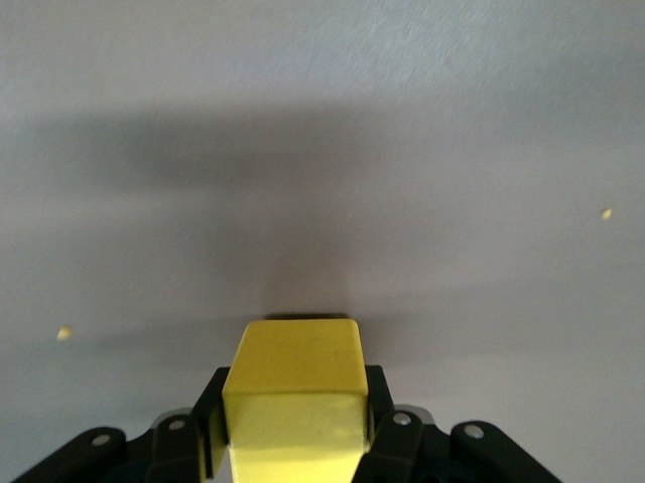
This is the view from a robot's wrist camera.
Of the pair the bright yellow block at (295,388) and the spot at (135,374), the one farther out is the spot at (135,374).
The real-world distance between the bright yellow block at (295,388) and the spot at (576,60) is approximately 6.0in.
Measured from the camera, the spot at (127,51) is 5.5in away.
